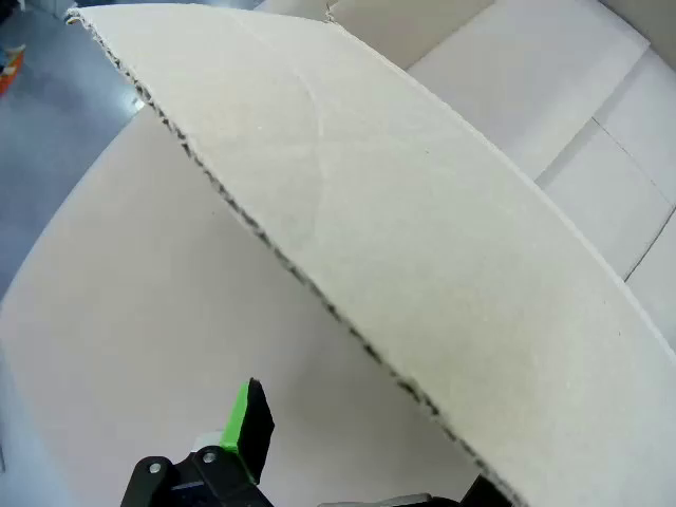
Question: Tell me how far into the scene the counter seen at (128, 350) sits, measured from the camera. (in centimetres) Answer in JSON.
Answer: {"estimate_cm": 28.0}

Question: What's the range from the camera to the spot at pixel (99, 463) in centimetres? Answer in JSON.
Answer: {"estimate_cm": 27.7}

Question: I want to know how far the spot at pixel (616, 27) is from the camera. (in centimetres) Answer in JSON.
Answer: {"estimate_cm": 22.7}

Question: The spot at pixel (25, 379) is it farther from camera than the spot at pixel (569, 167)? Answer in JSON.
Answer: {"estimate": true}

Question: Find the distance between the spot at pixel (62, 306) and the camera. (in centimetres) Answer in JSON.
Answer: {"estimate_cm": 30.4}

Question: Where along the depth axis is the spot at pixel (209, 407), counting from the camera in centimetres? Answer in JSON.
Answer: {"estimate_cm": 25.9}

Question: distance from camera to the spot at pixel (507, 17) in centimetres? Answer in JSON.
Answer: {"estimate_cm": 24.9}

